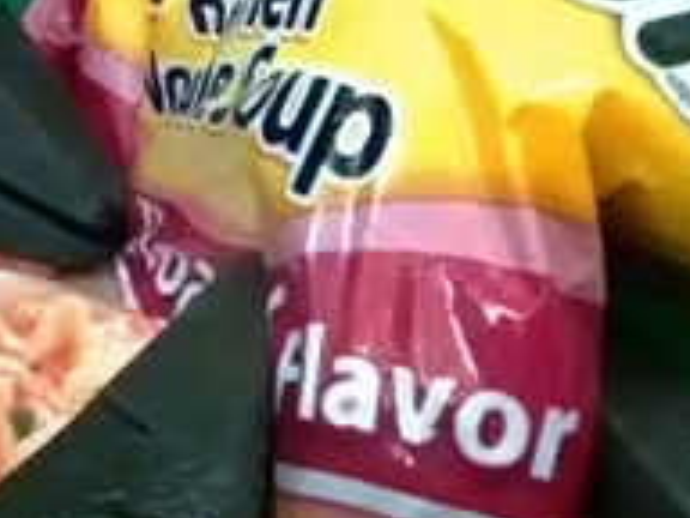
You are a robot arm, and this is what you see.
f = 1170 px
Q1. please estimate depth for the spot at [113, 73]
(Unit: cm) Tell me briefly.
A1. It's roughly 13.4 centimetres from the lens.

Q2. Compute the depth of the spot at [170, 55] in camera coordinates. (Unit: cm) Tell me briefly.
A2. Depth: 12.0 centimetres.

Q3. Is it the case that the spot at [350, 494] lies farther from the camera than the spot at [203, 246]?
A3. Nope.

